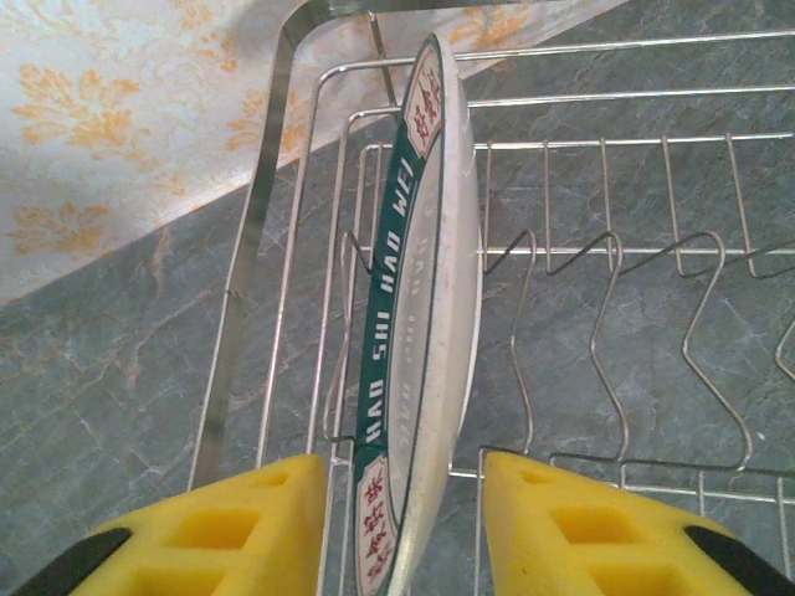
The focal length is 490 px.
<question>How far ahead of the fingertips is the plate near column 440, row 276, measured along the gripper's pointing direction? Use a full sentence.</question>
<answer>The plate near column 440, row 276 lies ahead of the gripper tips, along the gripper axis, by 0.015 metres.</answer>
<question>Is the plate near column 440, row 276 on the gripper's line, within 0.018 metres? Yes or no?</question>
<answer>no</answer>
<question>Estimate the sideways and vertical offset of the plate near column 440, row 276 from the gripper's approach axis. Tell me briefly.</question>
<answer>You'd move 0.007 metres to the right and 0.036 metres up.</answer>
